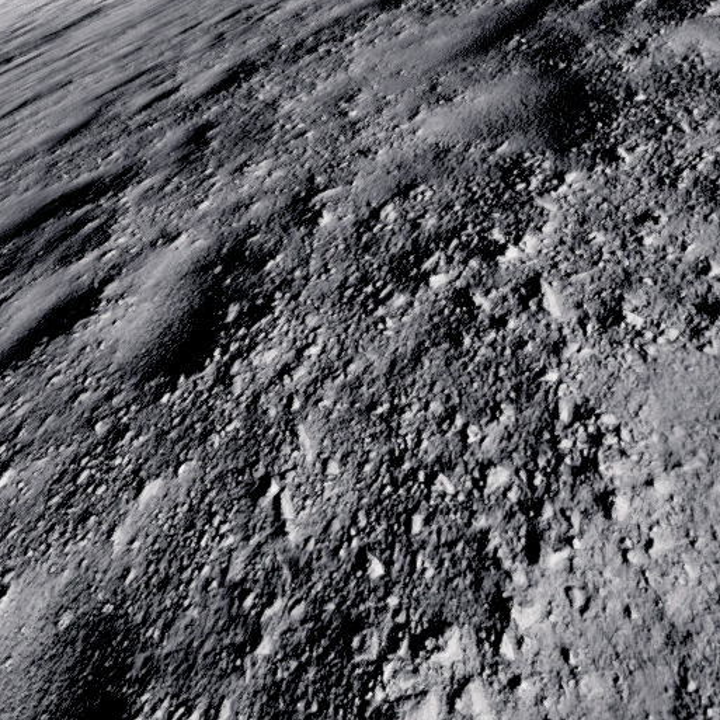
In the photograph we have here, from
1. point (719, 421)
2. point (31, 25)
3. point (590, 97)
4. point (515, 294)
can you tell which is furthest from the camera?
point (31, 25)

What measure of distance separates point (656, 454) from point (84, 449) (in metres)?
1.94

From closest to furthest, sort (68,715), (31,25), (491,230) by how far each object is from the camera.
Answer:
(68,715) < (491,230) < (31,25)

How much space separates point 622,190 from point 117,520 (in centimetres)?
223

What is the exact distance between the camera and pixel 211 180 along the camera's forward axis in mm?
3227

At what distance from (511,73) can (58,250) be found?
3259mm

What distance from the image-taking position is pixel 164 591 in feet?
4.26

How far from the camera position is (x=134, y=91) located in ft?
20.3

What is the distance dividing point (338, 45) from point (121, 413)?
14.3 feet

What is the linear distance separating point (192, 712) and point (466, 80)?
3467mm

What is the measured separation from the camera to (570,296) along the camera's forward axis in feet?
4.89

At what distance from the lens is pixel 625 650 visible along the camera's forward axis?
2.83 ft

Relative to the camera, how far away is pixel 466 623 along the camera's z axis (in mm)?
989

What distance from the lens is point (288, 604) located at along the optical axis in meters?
1.16

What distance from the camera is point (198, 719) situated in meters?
1.06

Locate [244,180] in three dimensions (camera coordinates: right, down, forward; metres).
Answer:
(-0.74, -1.18, 3.03)

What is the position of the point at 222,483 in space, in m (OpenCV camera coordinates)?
(-0.43, 0.40, 1.48)

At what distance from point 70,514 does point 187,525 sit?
495 mm

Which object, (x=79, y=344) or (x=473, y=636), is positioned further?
(x=79, y=344)

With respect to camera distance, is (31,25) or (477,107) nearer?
(477,107)

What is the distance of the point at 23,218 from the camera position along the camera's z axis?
405 centimetres

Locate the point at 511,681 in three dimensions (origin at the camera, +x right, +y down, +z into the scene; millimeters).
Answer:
(314, 661, 897)

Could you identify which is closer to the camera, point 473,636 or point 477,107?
point 473,636
